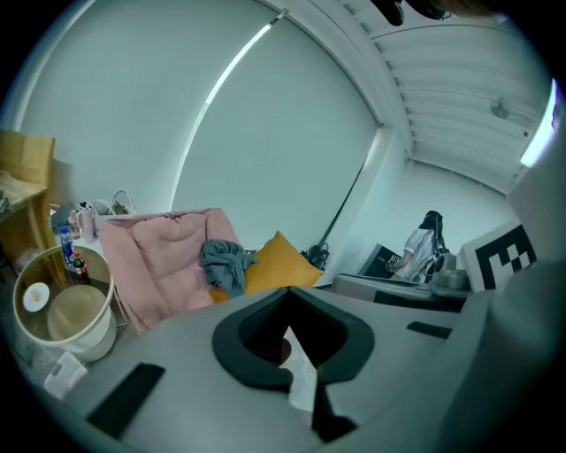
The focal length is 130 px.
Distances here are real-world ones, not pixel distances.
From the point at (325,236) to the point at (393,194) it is 1.54 meters.
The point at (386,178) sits 1.59 meters from the camera.
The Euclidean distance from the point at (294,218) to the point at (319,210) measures 0.36 meters.
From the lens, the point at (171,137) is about 0.57 meters away.
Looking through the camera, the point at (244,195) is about 1.00 meters away.
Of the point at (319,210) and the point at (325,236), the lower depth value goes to the point at (319,210).
